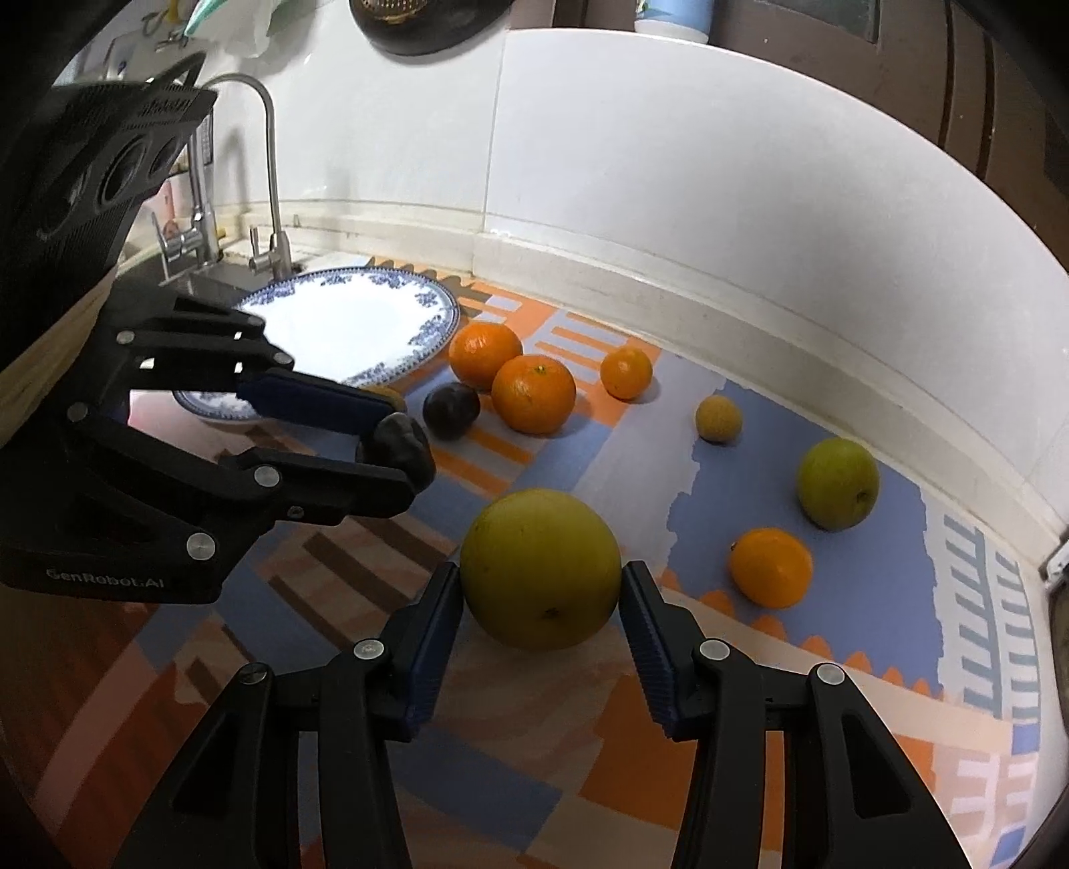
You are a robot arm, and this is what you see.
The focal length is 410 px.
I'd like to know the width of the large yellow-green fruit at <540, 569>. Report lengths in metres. About 0.044 m
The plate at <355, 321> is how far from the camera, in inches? About 10.5 in
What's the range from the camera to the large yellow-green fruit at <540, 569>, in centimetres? About 10.2 cm
